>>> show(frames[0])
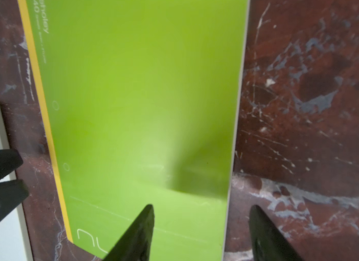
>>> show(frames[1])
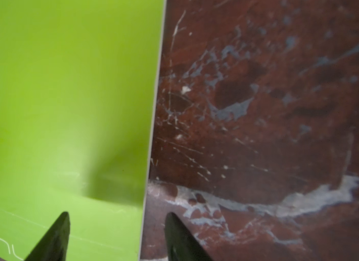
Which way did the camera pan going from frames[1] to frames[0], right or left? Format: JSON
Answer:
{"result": "left"}
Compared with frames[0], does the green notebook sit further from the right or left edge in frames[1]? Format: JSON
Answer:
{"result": "right"}
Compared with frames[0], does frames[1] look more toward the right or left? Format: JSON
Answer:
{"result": "right"}
